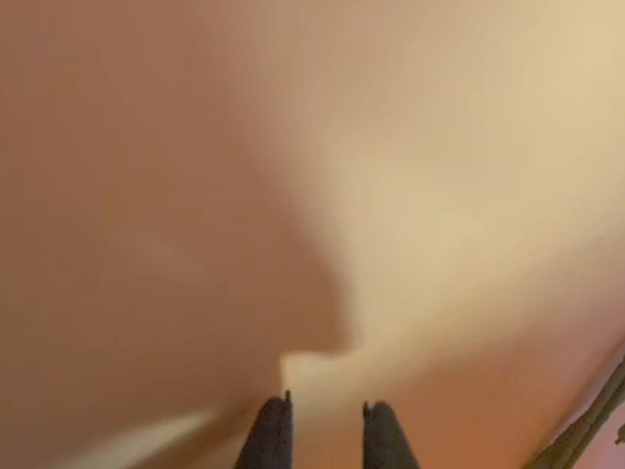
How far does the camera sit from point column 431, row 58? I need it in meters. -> Around 0.070 meters.
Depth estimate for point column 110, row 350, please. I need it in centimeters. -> Looks like 8.2 centimeters.
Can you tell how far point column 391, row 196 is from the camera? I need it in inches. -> 3.5 inches from the camera.
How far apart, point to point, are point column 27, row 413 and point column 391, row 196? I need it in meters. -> It comes to 0.060 meters.
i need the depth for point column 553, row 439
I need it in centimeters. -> 21.8 centimeters from the camera.
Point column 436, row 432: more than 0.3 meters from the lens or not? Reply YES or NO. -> NO
